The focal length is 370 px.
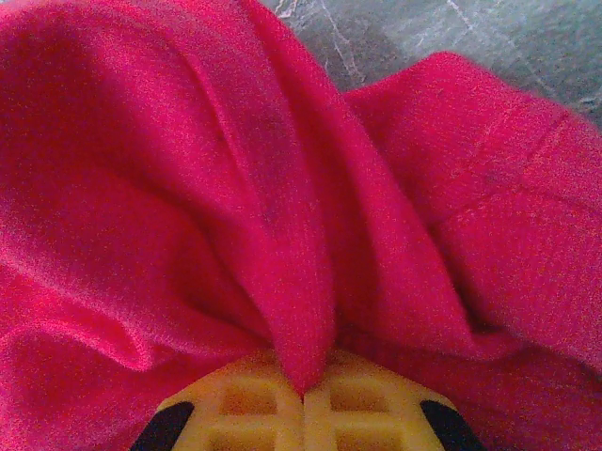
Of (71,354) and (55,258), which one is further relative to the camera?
(71,354)

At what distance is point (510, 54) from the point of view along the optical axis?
0.071m

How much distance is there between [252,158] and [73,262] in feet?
0.128

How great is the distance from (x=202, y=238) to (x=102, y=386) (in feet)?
0.169

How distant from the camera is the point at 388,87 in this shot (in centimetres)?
7.8

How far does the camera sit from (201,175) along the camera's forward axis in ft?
0.232

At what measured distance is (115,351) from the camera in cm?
8.5

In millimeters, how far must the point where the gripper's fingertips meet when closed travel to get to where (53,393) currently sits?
67

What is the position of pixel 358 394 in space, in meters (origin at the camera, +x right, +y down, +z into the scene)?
(0.010, 0.033, 0.071)

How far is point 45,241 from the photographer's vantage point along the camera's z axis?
0.067 m

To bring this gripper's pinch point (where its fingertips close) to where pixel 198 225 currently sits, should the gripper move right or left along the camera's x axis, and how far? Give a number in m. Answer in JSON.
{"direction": "left", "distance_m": 0.023}

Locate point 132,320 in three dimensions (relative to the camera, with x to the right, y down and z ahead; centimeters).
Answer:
(-3.5, 2.0, 7.4)

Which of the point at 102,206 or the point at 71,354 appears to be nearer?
the point at 102,206

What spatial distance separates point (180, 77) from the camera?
6.6cm

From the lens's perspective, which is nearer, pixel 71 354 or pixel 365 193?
pixel 365 193

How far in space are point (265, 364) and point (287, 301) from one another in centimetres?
1.7

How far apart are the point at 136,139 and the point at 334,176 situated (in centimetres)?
4.0

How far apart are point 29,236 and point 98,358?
0.144 ft

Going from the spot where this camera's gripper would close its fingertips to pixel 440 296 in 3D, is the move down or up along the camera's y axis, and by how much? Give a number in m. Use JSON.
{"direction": "up", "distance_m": 0.021}

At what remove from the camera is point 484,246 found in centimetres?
6.8

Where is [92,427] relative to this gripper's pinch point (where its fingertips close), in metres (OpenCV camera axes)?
(-0.055, 0.017, 0.000)

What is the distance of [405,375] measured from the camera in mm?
81

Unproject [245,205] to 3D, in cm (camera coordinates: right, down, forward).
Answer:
(-1.1, -0.3, 6.9)

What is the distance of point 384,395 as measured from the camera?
0.068 m

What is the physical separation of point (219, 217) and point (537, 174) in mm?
59
